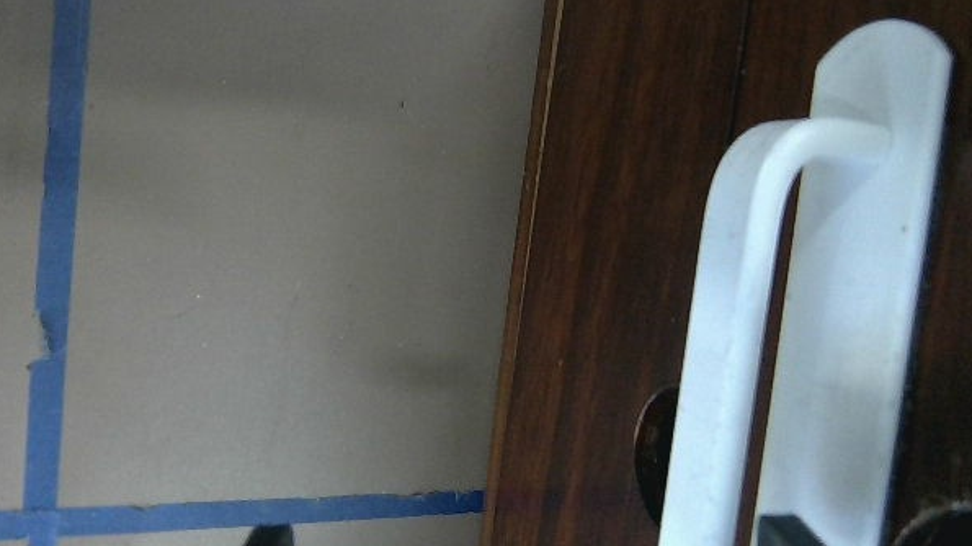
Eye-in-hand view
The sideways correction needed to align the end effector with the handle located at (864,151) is 6.4 centimetres right.
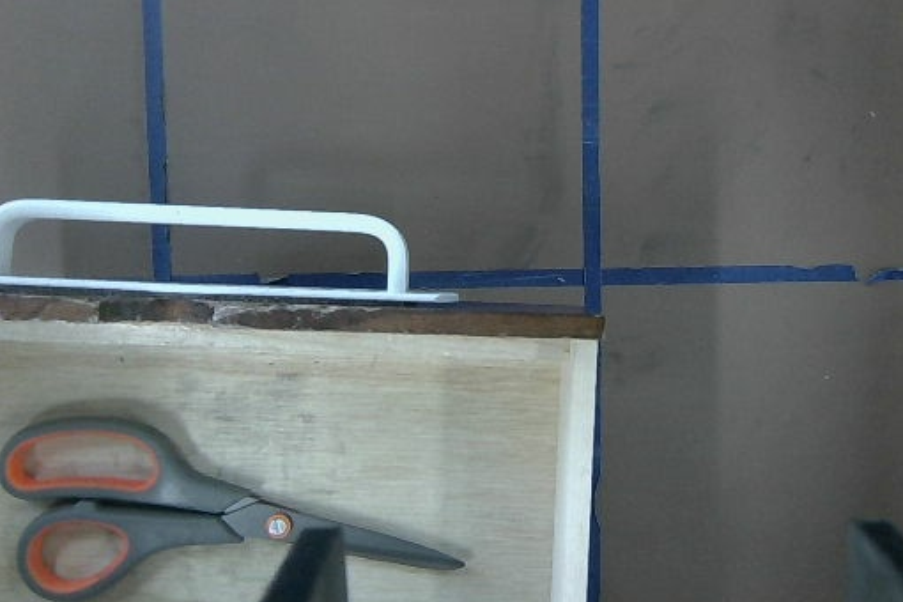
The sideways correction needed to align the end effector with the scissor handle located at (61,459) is 21.1 centimetres left.
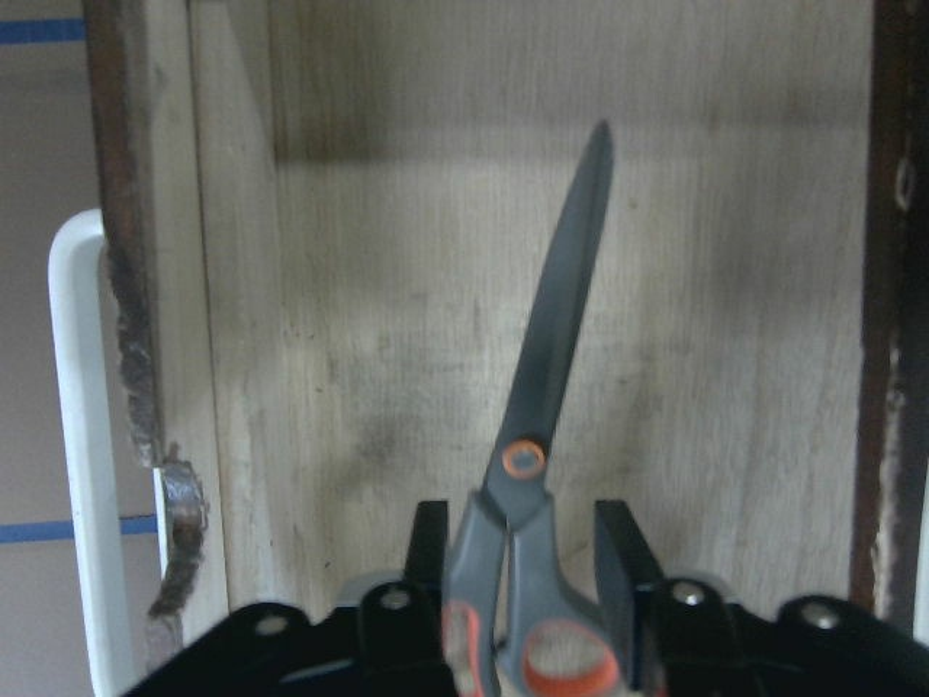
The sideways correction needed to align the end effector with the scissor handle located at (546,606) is 1.0 centimetres right.
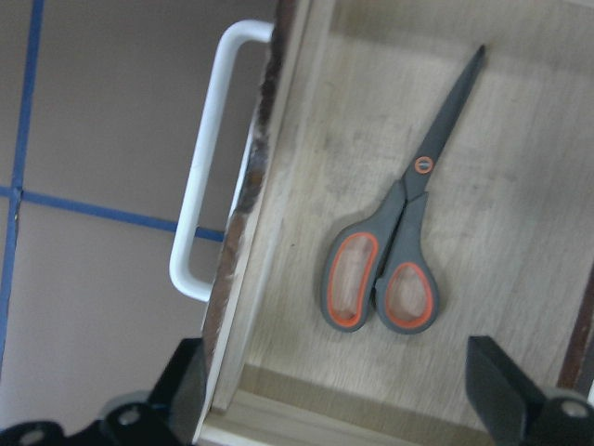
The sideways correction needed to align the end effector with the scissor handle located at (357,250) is 2.5 centimetres right.
